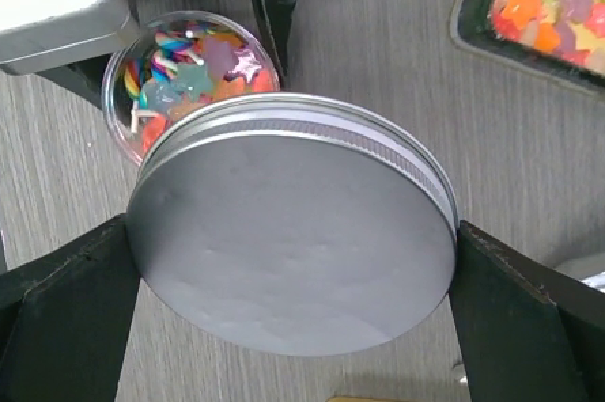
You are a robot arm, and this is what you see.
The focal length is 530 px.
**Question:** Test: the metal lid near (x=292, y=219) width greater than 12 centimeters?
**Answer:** No.

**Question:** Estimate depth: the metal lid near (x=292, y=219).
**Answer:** 4.9 inches, roughly.

